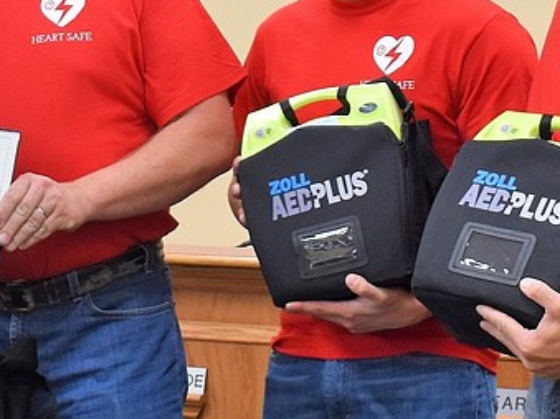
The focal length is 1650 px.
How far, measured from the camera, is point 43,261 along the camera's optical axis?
223 cm

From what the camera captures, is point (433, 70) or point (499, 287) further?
point (433, 70)

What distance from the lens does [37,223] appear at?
2118mm

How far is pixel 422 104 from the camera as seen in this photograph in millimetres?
2169

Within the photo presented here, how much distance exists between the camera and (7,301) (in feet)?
7.41

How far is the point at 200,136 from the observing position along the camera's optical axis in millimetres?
2259

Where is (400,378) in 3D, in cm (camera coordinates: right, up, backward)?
(16, -22, -213)

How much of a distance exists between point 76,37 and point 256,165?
0.35 m

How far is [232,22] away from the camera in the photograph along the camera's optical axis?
5303 millimetres

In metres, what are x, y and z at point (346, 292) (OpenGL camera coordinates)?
(0.08, -0.10, -2.03)

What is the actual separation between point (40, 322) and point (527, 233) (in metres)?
0.79

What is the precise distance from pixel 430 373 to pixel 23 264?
0.56 meters

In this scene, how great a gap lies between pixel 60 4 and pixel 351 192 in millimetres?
518

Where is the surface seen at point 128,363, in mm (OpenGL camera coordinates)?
(-200, -206, -2252)

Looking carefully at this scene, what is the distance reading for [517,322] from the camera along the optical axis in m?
1.70

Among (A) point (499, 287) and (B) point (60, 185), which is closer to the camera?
(A) point (499, 287)

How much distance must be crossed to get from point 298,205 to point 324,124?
0.10 metres

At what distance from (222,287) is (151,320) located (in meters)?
0.63

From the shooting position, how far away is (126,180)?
2178 millimetres

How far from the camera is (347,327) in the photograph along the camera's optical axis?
207 cm
